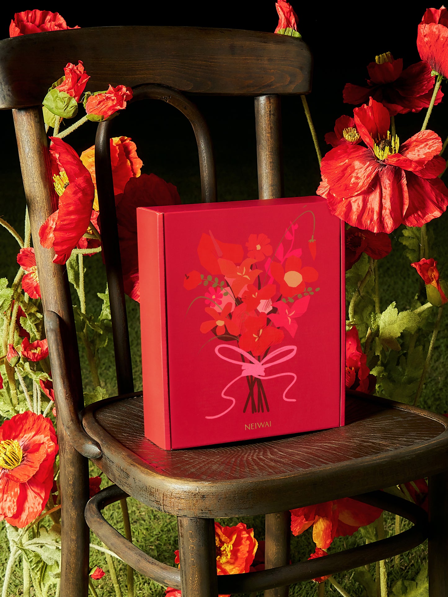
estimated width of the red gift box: 24 cm
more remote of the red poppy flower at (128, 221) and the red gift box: The red poppy flower
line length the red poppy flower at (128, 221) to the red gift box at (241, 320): 27 cm
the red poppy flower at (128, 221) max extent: 16 cm
